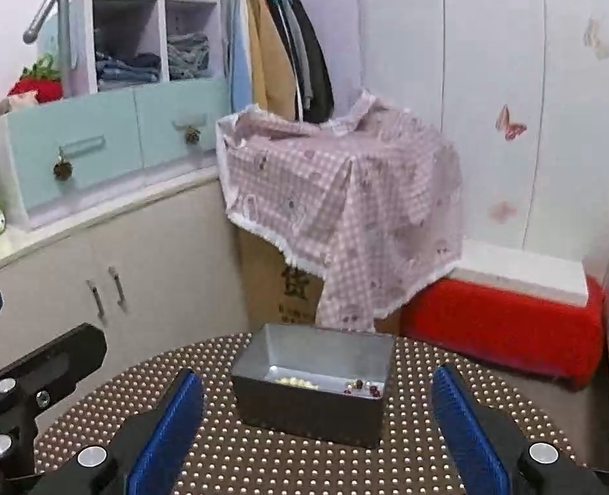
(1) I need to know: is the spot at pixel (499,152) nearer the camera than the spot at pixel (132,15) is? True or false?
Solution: false
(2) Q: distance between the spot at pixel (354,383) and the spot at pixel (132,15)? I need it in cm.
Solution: 122
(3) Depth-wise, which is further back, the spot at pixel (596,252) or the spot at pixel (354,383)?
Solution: spot at pixel (596,252)
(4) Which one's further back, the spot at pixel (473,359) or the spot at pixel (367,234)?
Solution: spot at pixel (473,359)
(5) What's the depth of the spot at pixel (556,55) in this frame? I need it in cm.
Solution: 115
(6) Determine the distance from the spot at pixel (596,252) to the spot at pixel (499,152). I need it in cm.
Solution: 57
